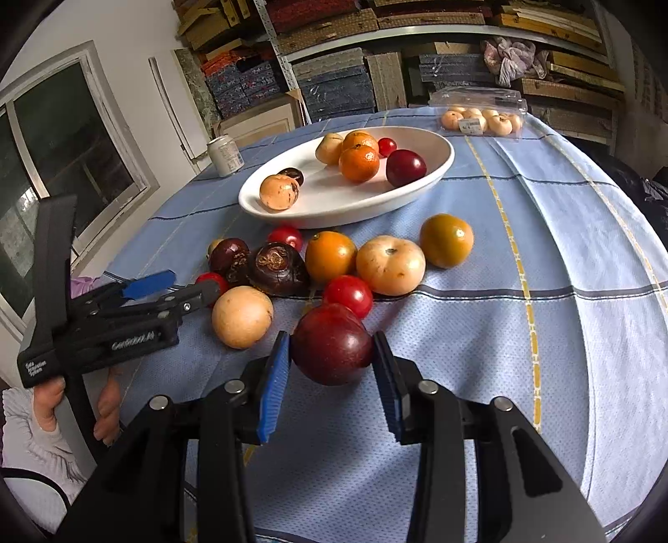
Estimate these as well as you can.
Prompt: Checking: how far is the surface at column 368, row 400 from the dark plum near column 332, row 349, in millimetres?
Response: about 45 millimetres

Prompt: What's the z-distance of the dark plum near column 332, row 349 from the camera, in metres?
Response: about 0.105 metres

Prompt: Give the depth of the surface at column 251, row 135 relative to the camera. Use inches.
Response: about 52.4 inches

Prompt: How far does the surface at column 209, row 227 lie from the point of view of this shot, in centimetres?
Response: about 34.0 centimetres

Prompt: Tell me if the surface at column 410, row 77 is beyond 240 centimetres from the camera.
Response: no

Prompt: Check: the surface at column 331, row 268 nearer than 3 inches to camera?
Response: no

